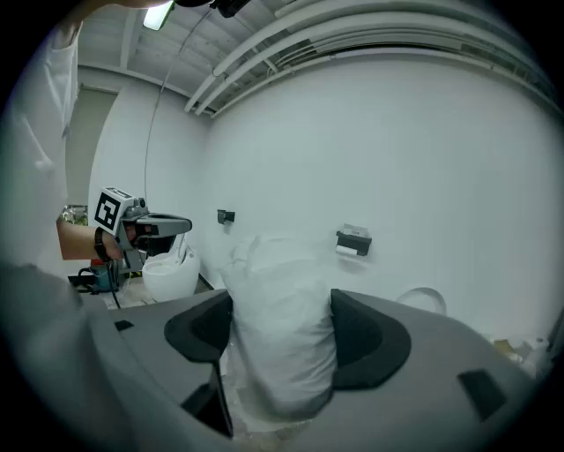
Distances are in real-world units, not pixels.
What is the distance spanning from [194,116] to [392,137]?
8.772 ft

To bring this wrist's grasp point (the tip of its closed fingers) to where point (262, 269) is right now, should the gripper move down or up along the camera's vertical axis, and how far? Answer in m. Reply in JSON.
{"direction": "up", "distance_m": 0.025}

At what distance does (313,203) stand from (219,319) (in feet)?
2.606

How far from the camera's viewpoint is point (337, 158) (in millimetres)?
715

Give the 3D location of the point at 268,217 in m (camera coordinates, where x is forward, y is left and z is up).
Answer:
(1.010, 0.114, 0.049)

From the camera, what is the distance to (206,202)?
164.5 cm

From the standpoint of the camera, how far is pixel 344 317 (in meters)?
0.064

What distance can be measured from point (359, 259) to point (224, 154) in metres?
1.736

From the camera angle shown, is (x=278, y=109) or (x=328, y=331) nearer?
(x=328, y=331)

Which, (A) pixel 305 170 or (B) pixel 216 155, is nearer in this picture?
(A) pixel 305 170

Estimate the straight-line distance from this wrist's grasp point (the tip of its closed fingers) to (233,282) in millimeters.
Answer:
41

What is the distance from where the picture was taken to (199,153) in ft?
6.007

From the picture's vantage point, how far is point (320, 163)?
0.779m

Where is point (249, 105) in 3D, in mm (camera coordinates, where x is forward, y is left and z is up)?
(1244, 396, 1405)

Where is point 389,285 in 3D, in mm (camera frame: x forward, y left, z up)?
(539, -541, -315)

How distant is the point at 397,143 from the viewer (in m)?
0.519

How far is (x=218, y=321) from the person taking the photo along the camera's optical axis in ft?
0.206

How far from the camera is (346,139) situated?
68.0 centimetres

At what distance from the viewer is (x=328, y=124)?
2.439 ft

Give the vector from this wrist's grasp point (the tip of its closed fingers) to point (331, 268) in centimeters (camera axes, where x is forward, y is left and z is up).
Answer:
(61.7, -28.8, -20.6)

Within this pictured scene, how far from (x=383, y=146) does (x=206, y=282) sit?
7.535ft

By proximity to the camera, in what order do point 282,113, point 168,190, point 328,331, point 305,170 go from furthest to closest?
1. point 168,190
2. point 282,113
3. point 305,170
4. point 328,331

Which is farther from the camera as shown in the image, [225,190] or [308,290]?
[225,190]

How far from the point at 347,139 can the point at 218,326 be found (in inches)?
36.91

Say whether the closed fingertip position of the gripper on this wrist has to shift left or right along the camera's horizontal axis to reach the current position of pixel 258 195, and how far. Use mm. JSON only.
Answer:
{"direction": "left", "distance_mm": 197}

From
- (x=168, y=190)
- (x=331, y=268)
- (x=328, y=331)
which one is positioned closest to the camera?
(x=328, y=331)

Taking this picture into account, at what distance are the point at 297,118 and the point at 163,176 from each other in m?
1.927
